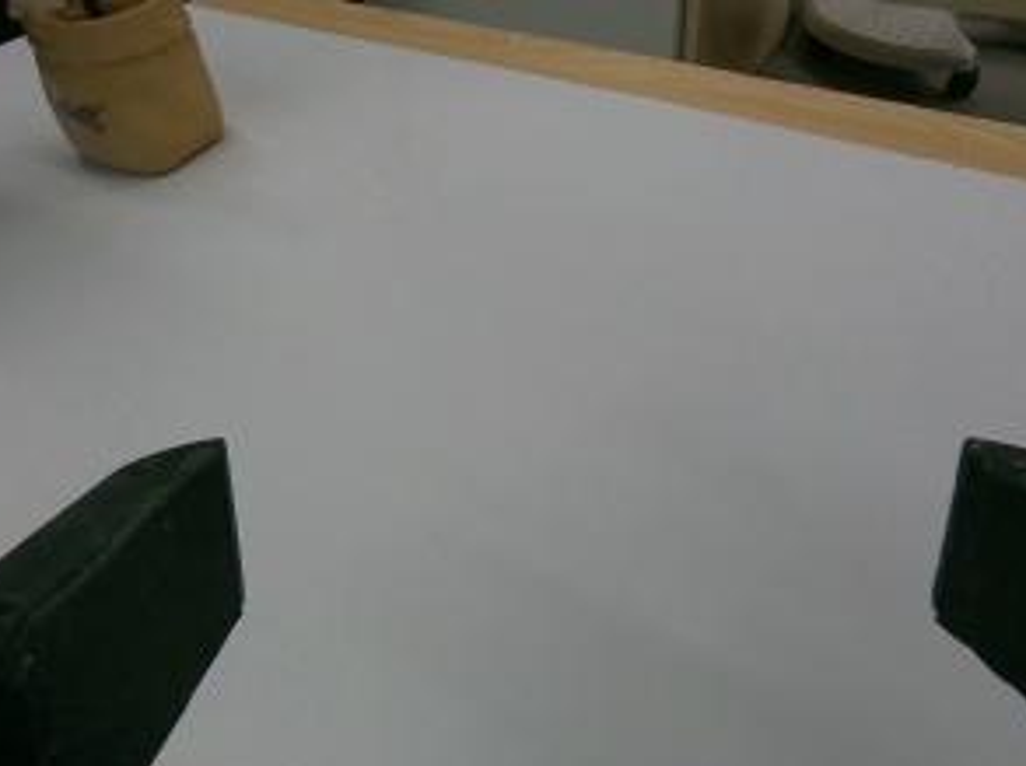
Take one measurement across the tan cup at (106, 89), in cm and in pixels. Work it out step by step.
Actual span ≈ 7.5 cm
Edges: (55, 108), (200, 57)
Apparent span = sqrt((200 - 55)^2 + (108 - 57)^2) = 154 px
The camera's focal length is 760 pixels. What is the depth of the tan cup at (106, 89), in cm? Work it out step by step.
Distance from the camera = focal length * actual span / apparent span = 760 * 7.5 / 154 = 37.0 cm
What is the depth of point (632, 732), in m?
0.182
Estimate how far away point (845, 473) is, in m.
0.230
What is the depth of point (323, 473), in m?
0.245
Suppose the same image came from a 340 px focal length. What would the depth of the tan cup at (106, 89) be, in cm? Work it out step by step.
Distance from the camera = focal length * actual span / apparent span = 340 * 7.5 / 154 = 16.6 cm
